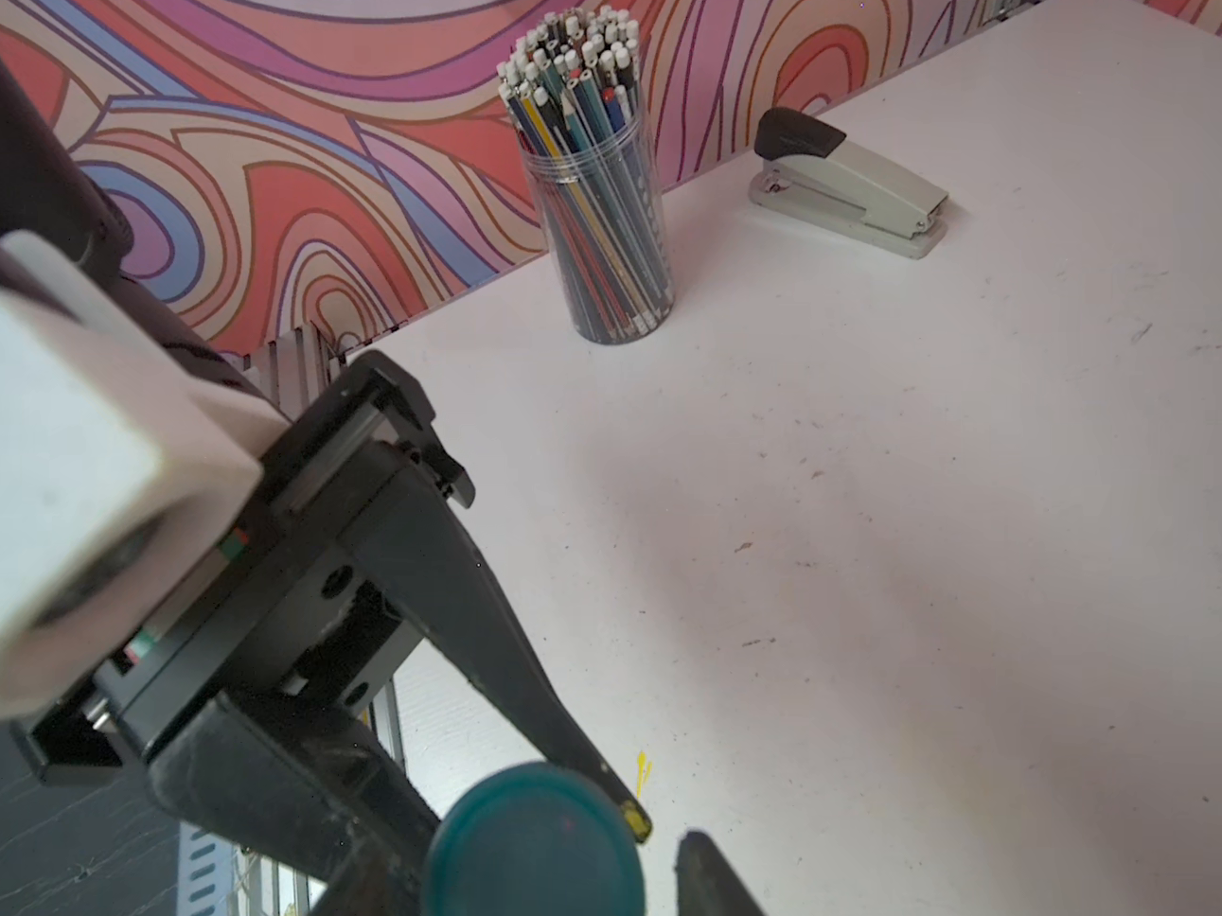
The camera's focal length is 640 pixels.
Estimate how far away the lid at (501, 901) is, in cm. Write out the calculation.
True size ≈ 3.3 cm
Edges: (422, 901), (646, 901)
Size in the image = 646 − 422 = 224 px
Distance from the camera = focal length × true size ÷ size in the image = 640 × 3.3 ÷ 224 = 9.4 cm
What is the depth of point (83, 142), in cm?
49.3
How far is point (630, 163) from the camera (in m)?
0.399
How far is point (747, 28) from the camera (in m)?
0.562
